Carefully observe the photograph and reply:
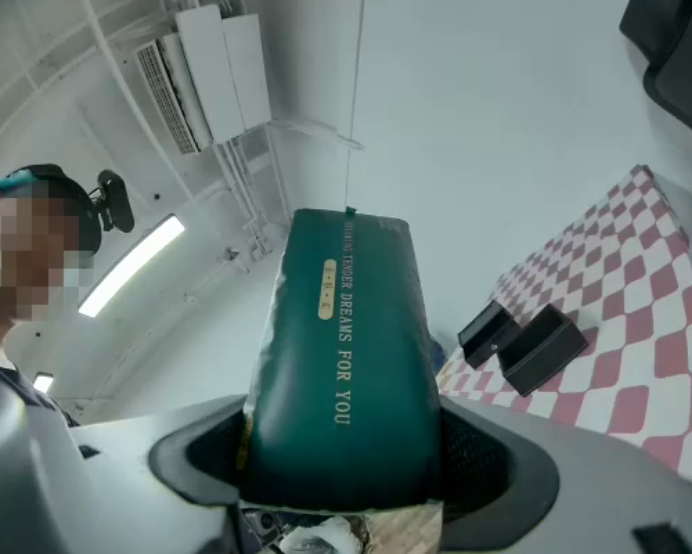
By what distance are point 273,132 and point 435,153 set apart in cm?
159.6

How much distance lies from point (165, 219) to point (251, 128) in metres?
0.987

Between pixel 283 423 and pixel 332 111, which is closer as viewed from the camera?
pixel 283 423

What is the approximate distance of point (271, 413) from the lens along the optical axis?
75 mm

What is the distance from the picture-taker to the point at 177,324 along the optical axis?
234.7 cm

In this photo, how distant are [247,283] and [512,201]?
2.939m

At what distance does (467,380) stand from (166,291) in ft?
10.101

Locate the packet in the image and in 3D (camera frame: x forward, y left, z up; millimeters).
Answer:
[342, 344], at (95, 2, -32)

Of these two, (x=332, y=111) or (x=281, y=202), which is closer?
(x=332, y=111)

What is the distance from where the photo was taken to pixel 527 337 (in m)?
0.450

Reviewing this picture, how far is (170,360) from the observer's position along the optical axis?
213.7cm

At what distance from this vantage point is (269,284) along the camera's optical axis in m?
2.773

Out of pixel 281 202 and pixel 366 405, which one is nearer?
pixel 366 405

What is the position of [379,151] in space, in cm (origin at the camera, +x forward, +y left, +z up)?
(126.8, -22.1, 82.3)

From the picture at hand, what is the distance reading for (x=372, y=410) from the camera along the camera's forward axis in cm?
7.8

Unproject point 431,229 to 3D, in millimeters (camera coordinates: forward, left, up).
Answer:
(1419, -601, 344)

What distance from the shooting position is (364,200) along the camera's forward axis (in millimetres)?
1714

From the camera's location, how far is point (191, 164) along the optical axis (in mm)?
1617
